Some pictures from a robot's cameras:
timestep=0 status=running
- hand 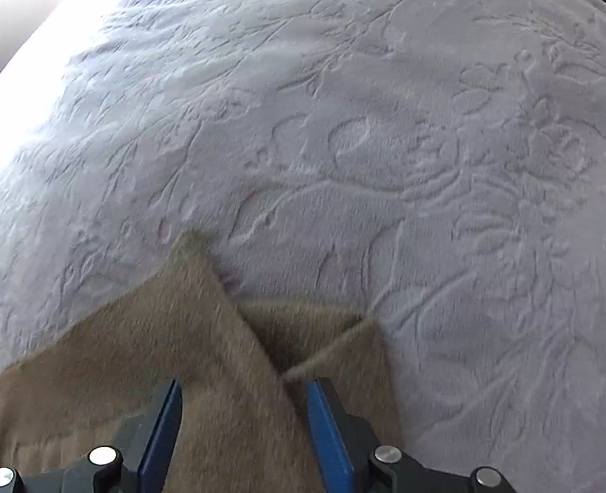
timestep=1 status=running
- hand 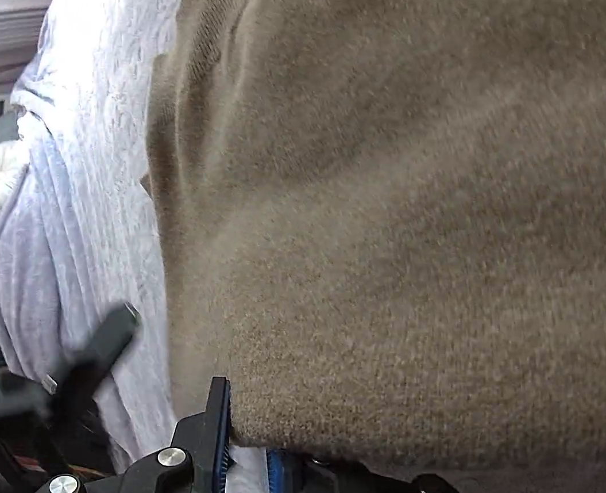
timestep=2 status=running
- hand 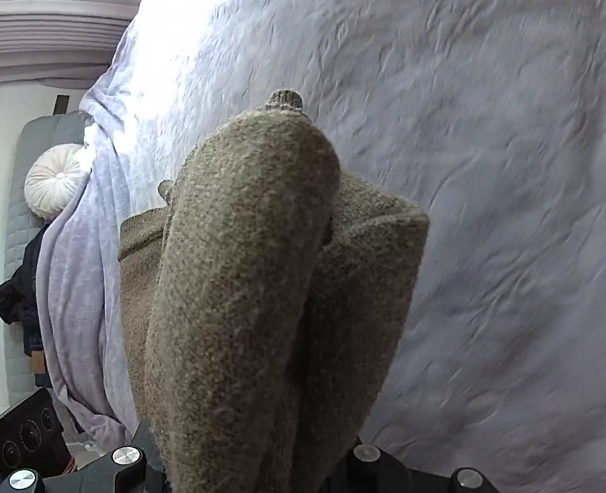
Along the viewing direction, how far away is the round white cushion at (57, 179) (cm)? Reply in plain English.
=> The depth is 123.3 centimetres.
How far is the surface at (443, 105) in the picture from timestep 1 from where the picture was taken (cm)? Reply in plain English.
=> Roughly 8.1 centimetres from the viewpoint.
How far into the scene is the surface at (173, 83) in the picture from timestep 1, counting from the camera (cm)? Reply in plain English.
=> I'd say 19.5 centimetres.
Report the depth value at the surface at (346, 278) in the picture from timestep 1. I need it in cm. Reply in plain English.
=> About 10.0 centimetres from the camera.
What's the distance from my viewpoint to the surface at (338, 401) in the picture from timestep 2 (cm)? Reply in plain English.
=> About 7.2 centimetres from the camera.
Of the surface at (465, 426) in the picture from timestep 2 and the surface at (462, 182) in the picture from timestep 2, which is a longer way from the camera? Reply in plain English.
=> Probably the surface at (462, 182) in the picture from timestep 2.
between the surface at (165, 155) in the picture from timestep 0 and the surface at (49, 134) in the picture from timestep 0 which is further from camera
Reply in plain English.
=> It would be the surface at (49, 134) in the picture from timestep 0.
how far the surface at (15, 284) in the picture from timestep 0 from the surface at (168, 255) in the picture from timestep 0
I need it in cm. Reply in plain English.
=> roughly 20.3 centimetres
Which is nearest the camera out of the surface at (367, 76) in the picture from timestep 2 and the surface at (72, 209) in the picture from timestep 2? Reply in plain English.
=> The surface at (367, 76) in the picture from timestep 2 is the nearer one.
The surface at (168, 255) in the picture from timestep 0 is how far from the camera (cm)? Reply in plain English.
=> The camera is 18.9 centimetres from the surface at (168, 255) in the picture from timestep 0.
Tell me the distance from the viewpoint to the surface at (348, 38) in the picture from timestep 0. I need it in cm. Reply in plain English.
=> 19.6 centimetres or so.
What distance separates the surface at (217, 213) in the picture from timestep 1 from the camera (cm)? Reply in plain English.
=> 16.8 centimetres, roughly.
